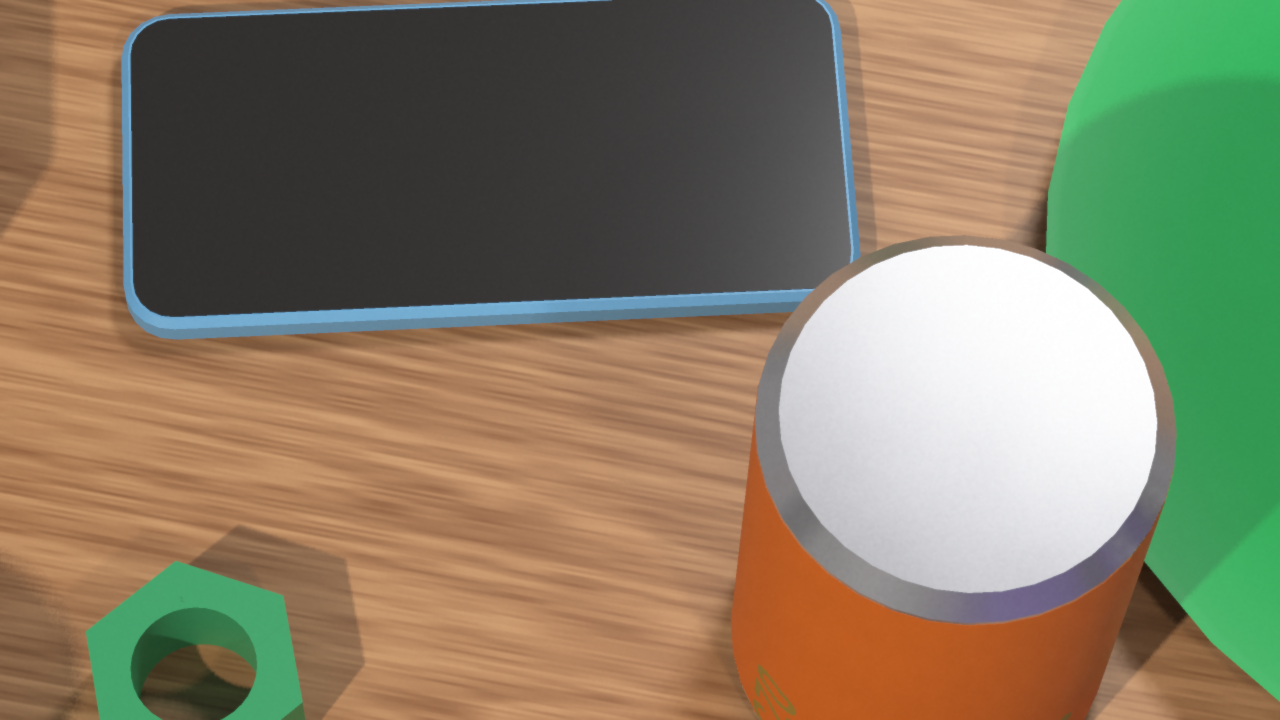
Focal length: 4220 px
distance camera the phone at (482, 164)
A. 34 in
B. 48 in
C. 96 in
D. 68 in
A.
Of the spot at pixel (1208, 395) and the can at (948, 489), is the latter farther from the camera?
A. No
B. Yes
A.
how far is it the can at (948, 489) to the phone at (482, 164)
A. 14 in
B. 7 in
B.
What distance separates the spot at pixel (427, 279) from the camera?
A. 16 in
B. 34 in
B.
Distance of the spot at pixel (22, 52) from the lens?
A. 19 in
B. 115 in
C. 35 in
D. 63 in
C.
